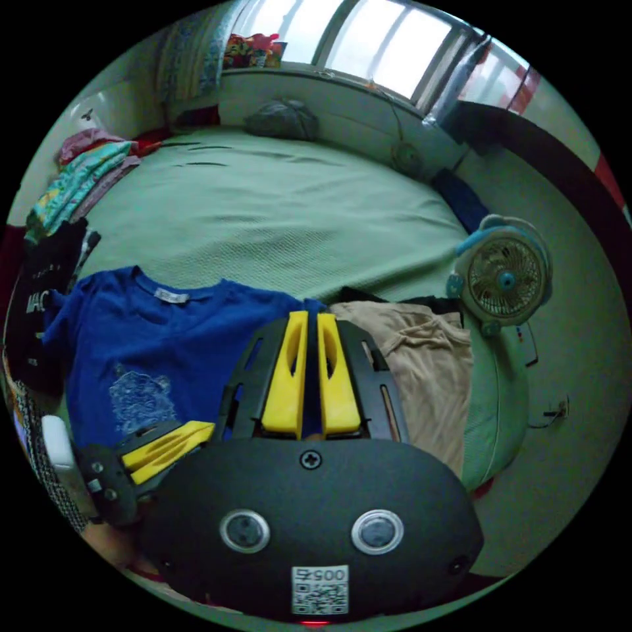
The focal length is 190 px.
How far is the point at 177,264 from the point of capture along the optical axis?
0.319 metres

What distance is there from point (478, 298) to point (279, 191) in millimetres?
729

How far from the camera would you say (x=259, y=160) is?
604mm

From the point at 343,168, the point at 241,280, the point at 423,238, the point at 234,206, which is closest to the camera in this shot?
the point at 241,280

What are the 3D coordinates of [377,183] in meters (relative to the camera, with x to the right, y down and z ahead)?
(0.295, -0.685, 0.752)

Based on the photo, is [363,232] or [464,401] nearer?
[464,401]

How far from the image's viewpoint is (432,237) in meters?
0.634

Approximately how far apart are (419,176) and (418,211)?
2.469 feet

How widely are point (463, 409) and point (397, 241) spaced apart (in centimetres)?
50.0

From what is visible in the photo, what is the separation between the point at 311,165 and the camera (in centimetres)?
68.5

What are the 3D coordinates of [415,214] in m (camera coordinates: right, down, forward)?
(0.430, -0.470, 0.683)

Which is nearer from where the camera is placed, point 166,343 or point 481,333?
point 166,343

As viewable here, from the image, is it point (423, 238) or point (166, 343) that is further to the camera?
point (423, 238)

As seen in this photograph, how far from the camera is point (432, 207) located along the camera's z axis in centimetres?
82.4

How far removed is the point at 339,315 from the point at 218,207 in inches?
17.52

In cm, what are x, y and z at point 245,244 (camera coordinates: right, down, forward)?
(-16.5, -17.1, 38.0)

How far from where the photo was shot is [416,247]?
0.542 metres

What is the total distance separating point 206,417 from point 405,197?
111.8cm

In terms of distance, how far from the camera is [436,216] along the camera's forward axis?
768 mm

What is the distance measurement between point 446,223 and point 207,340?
1131 mm

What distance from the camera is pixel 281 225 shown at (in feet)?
1.396

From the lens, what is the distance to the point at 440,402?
0.976 ft

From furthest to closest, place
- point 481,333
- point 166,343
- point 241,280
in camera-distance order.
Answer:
point 481,333 → point 241,280 → point 166,343
